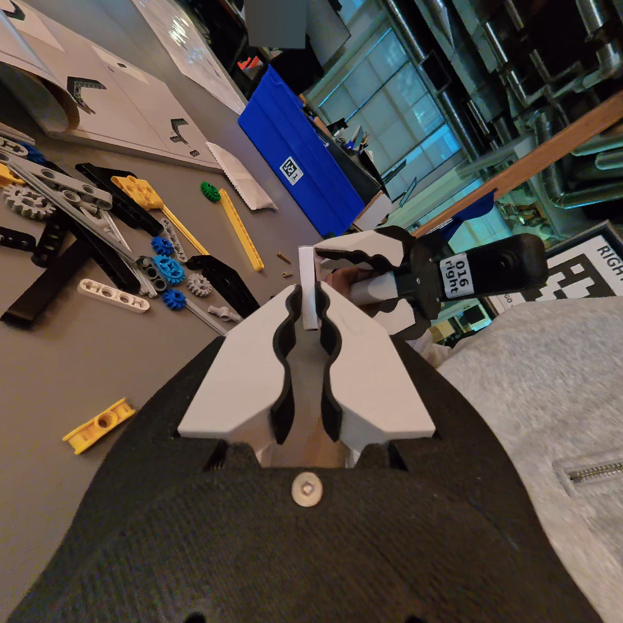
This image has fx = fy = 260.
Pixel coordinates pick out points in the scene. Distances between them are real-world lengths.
Determine the distance from point (34, 345) to point (296, 265). approximately 27.8 cm
Determine whether point (311, 177) is positioned at a distance of less than 100 cm from the camera. yep
Distance, point (58, 83) to point (221, 109)? approximately 38.9 cm
From the camera's point of view, how much farther is point (221, 109) than point (296, 265)? approximately 9.8 cm
Checking: how far is point (281, 253) from my camera right now? approximately 32.8 cm
Point (459, 213) vs point (34, 345): is the first one nearer the camera? nope
